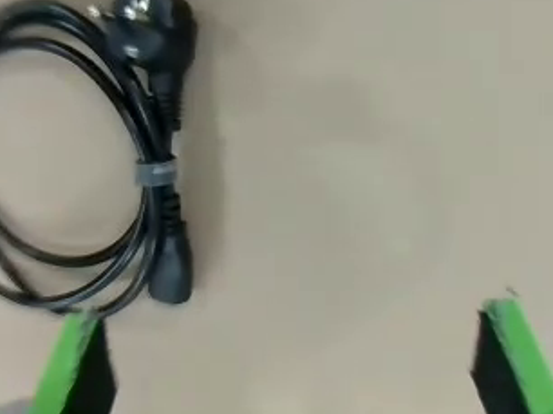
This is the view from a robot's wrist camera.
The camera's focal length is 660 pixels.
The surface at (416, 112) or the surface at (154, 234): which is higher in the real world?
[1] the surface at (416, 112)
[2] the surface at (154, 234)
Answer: 2
